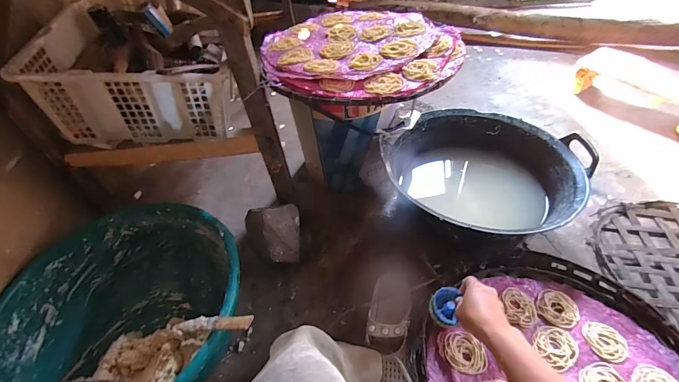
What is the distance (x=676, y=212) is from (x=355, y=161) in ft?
2.553

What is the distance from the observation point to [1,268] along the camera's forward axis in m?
0.627

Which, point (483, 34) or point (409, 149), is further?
point (483, 34)

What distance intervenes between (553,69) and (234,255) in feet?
4.415

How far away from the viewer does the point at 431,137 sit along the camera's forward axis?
908mm

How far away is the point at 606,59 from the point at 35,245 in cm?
170.8

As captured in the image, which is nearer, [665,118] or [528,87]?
[665,118]

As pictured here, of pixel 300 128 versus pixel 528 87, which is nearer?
pixel 300 128

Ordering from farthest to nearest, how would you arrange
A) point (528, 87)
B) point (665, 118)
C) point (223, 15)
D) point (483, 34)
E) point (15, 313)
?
point (483, 34) → point (528, 87) → point (665, 118) → point (15, 313) → point (223, 15)

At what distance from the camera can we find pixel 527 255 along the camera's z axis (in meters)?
0.707

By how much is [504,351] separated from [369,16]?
755 millimetres

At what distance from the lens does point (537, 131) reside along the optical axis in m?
0.829

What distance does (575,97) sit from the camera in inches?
47.87

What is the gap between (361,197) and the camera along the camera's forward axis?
36.54 inches

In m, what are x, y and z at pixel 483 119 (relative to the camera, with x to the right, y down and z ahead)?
(0.381, -0.189, 0.885)

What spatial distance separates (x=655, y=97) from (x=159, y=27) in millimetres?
1448

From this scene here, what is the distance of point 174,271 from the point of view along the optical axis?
0.800 meters

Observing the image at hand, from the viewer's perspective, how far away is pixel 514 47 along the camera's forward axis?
59.62 inches

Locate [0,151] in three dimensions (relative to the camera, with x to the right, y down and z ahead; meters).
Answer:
(-0.705, -0.082, 0.681)

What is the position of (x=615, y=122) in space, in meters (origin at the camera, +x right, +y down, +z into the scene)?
(0.915, -0.225, 1.109)

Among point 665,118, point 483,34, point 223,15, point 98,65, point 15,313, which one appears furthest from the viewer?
point 483,34

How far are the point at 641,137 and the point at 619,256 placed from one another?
566 mm

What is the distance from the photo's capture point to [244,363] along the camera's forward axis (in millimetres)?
650
